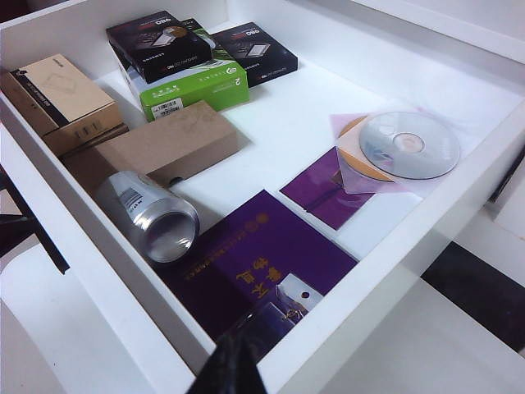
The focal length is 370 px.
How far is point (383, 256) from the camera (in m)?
0.240
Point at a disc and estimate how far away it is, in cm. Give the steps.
Pixel: (408, 145)
Edge pixels: (360, 146), (458, 146)
Size in pixels = 458 − 360 = 98 px
Actual size ≈ 11.4 cm
Depth = focal length × actual size ÷ size in pixels = 370 × 11.4 ÷ 98 = 43.0 cm
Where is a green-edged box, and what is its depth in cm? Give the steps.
Pixel: (217, 81)
Edge pixels: (131, 90), (229, 55)
Size in pixels = √((229 − 131)² + (90 − 55)²) = 104 px
Actual size ≈ 14.0 cm
Depth = focal length × actual size ÷ size in pixels = 370 × 14.0 ÷ 104 = 49.8 cm
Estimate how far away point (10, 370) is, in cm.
46.6
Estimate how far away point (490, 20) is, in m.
0.356
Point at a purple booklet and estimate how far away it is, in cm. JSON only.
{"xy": [235, 263], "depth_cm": 33.9}
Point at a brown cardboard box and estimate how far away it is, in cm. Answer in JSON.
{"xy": [62, 104], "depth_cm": 43.3}
